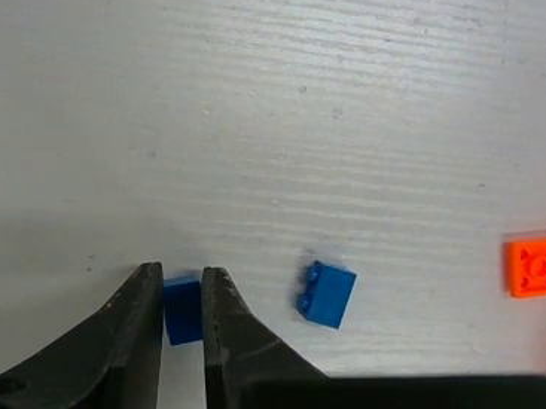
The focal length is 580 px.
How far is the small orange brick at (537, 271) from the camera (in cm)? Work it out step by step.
True size ≈ 1.6 cm
Edge pixels: (537, 240), (537, 295)
Apparent size = 295 - 240 = 55 px
Depth = focal length × true size / apparent size = 580 × 1.6 / 55 = 16.9 cm
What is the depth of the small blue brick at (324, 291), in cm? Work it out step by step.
True size ≈ 1.6 cm
Edge pixels: (315, 322), (333, 266)
Apparent size = √((333 - 315)² + (322 - 266)²) = 59 px
Depth = focal length × true size / apparent size = 580 × 1.6 / 59 = 15.7 cm
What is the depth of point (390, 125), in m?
0.16
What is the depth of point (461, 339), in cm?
16.7
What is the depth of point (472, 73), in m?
0.16
